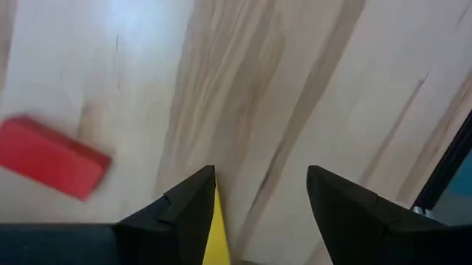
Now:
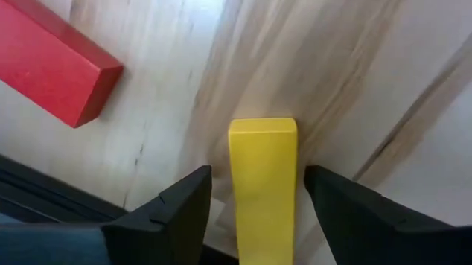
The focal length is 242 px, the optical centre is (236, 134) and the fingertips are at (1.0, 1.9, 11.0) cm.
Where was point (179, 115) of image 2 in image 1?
[147, 181]
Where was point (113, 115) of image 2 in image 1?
[105, 187]
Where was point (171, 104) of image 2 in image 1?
[143, 174]
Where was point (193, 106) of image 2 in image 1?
[157, 173]
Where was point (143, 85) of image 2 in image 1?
[124, 168]
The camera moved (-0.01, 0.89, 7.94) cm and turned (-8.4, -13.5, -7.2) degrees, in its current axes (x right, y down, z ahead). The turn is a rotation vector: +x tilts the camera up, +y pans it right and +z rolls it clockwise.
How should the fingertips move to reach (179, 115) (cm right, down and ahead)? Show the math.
Match in image 1: (147, 181)
Lens distortion: small
Without the rotation = (147, 181) rotated by (8.4, 13.5, 7.2) degrees = (206, 136)
Shift in x = 206 − 179 = 27 px
Pixels from centre = 206 − 236 = -30 px
Depth = (focal length × move right − pixels from centre × move ahead) ÷ shift = (242 × (-0.01) − (-30) × 7.94) ÷ 27 = (-2.42 − (-238.2)) ÷ 27 = 235.78 ÷ 27 = 8.7 cm
Right of the camera = (x − centre x) × depth ÷ focal length = (179 − 236) × 8.7 ÷ 242 = -2.0 cm
Down from the camera = (y − centre y) × depth ÷ focal length = (115 − 134) × 8.7 ÷ 242 = -0.7 cm
Offset = (right, down, depth) − fingertips = (-2.0, -0.7, 8.7) − (1.0, 1.9, 11.0) = (-3.0, -2.6, -2.3) cm
Between the fingers? no
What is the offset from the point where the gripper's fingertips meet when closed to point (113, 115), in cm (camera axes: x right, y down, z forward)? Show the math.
Match in image 1: (105, 187)
Lens distortion: small
Without the rotation = (105, 187) rotated by (8.4, 13.5, 7.2) degrees = (170, 136)
Shift in x = 170 − 113 = 57 px
Pixels from centre = 170 − 236 = -66 px
Depth = (focal length × move right − pixels from centre × move ahead) ÷ shift = (242 × (-0.01) − (-66) × 7.94) ÷ 57 = (-2.42 − (-524.04)) ÷ 57 = 521.62 ÷ 57 = 9.2 cm
Right of the camera = (x − centre x) × depth ÷ focal length = (113 − 236) × 9.2 ÷ 242 = -4.7 cm
Down from the camera = (y − centre y) × depth ÷ focal length = (115 − 134) × 9.2 ÷ 242 = -0.7 cm
Offset = (right, down, depth) − fingertips = (-4.7, -0.7, 9.2) − (1.0, 1.9, 11.0) = (-5.7, -2.6, -1.8) cm
Between the fingers? no
